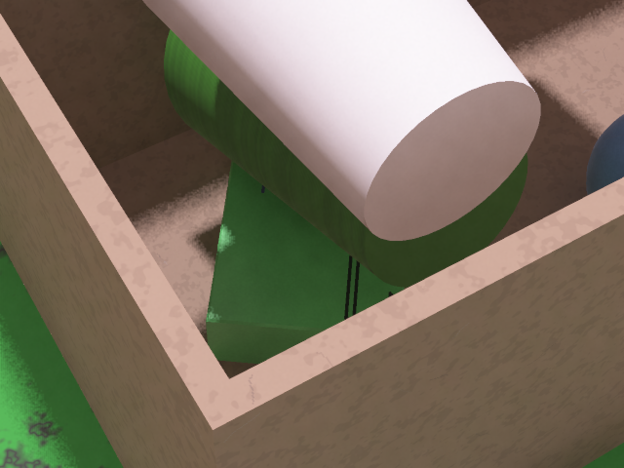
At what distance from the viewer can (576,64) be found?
1.599 ft

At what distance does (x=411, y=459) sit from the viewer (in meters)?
0.28

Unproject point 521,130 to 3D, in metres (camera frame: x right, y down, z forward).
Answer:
(0.050, -0.025, 0.275)

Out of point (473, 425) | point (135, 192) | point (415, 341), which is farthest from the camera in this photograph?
point (135, 192)

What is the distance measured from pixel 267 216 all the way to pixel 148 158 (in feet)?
0.24

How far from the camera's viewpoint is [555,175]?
1.487ft

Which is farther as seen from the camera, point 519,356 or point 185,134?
point 185,134

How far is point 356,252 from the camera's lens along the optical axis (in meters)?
0.33

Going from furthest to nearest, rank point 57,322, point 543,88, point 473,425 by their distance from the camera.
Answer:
point 543,88 > point 57,322 > point 473,425

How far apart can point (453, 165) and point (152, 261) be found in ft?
0.27

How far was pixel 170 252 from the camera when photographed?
0.43 metres

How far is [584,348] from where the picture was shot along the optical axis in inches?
11.38

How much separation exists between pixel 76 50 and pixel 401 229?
167 mm

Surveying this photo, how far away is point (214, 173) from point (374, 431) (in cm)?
21.5

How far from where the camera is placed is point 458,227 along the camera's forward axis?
0.34m

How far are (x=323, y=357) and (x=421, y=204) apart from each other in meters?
0.07

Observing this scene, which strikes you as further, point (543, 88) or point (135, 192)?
point (543, 88)

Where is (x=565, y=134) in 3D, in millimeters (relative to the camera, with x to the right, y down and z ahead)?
(102, -40, 466)

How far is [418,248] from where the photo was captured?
0.34 m

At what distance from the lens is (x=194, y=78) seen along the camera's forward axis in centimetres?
36.6

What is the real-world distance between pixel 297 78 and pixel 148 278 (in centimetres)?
6.8

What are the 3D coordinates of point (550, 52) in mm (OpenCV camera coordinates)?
(101, -77, 491)

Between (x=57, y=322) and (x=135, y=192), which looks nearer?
(x=57, y=322)
